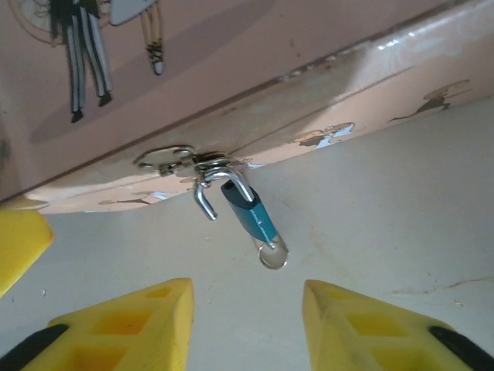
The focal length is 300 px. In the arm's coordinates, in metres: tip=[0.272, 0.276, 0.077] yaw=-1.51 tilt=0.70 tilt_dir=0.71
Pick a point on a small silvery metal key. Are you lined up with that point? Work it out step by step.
Small silvery metal key: at (273, 254)
Where the gripper would land if lowered straight down: (308, 260)
Gap right in the picture ≈ -0.019 m
Gap up in the picture ≈ 0.001 m
Picture right, in the arm's axes = (cos(yaw), sin(yaw)) = (cos(-1.51), sin(-1.51)) = (0.061, -0.998)
Picture up, in the arm's axes = (-sin(yaw), cos(yaw)) = (0.998, 0.061)
Move = gap right × picture right + gap up × picture up = -0.019 × (0.061, -0.998) + 0.001 × (0.998, 0.061) = (0.000, 0.019) m
New position = tip + move = (0.272, 0.276) + (0.000, 0.019) = (0.272, 0.295) m
Distance to move = √(0.000² + 0.019²) = 0.019 m
Lined up (within 0.02 m)? 0.019 < 0.02, so yes
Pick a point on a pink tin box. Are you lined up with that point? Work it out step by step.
Pink tin box: at (231, 69)
Where the gripper would land if lowered straight down: (308, 260)
Gap right in the picture ≈ 0.005 m (as if seen from straight overhead; perspective puts the point's pixel left of the landing spot)
Gap up in the picture ≈ 0.062 m
Picture right, in the arm's axes = (cos(yaw), sin(yaw)) = (cos(-1.51), sin(-1.51)) = (0.061, -0.998)
Picture up, in the arm's axes = (-sin(yaw), cos(yaw)) = (0.998, 0.061)
Move = gap right × picture right + gap up × picture up = 0.005 × (0.061, -0.998) + 0.062 × (0.998, 0.061) = (0.062, -0.001) m
New position = tip + move = (0.272, 0.276) + (0.062, -0.001) = (0.334, 0.275) m
Distance to move = √(0.062² + (-0.001)²) = 0.062 m
Lined up (within 0.02 m)? 0.062 ≥ 0.02, so no
